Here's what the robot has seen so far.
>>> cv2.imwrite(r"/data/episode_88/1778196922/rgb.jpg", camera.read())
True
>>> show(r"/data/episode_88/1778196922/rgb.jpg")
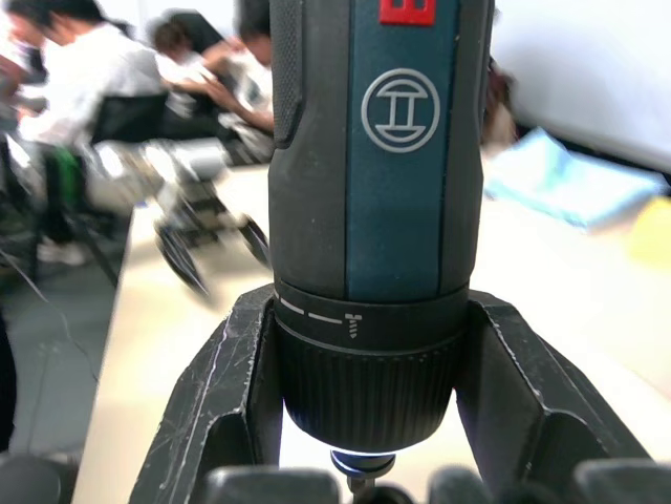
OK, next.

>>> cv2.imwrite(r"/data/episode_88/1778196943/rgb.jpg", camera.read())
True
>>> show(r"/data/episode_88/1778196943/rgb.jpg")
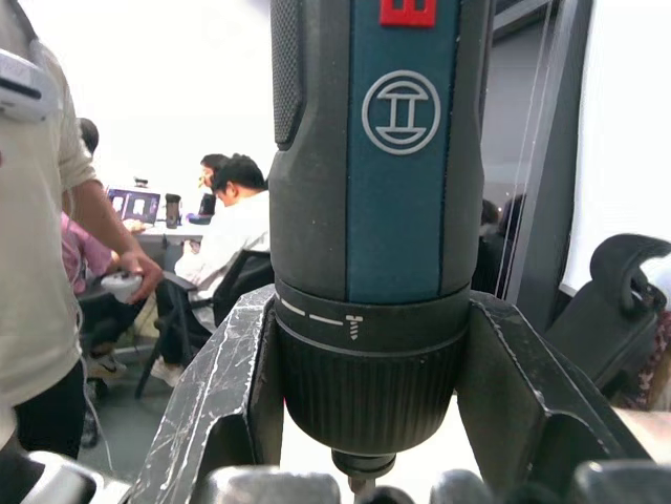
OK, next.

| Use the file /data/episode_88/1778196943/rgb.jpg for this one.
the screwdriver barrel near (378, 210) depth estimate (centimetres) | 6.6 |
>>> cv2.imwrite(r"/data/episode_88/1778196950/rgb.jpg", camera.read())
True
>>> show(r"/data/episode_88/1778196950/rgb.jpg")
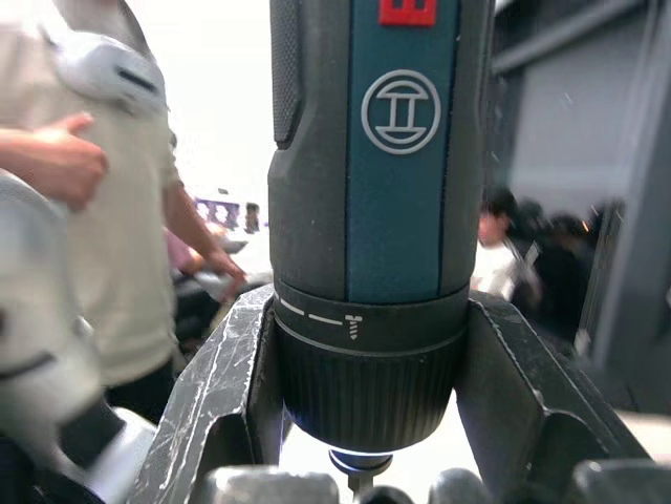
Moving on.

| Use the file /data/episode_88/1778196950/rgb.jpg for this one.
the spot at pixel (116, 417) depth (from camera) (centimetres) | 27.6 |
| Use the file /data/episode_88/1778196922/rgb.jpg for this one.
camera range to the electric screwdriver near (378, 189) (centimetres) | 6.3 |
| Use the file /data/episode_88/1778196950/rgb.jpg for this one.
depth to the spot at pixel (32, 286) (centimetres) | 23.4 |
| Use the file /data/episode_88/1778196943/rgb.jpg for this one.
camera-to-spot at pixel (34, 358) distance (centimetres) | 63.3 |
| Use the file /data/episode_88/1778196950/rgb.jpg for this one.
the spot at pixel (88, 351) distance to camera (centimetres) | 27.1 |
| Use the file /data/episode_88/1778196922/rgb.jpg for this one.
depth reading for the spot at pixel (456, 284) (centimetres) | 7.1 |
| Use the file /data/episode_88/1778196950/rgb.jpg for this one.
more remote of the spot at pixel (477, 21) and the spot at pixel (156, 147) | spot at pixel (156, 147) |
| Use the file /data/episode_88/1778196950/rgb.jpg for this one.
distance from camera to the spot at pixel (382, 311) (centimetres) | 6.7 |
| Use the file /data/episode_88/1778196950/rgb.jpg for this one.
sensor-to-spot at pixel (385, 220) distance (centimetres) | 6.4 |
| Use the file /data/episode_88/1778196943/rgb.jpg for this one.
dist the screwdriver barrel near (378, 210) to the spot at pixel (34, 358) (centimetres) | 76.3 |
